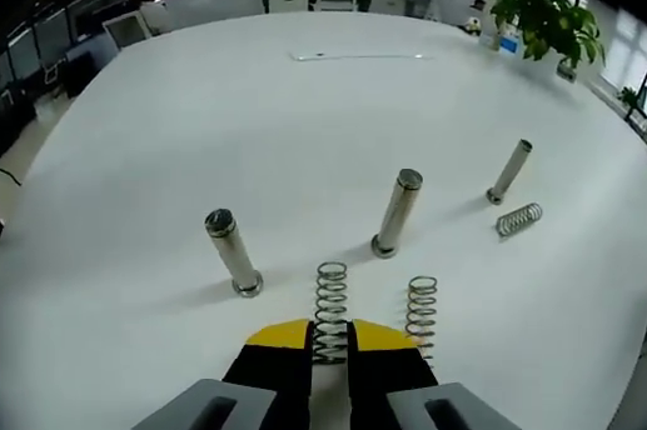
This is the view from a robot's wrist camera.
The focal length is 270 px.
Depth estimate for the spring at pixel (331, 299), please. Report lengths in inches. 5.2
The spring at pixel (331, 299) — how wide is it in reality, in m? 0.016
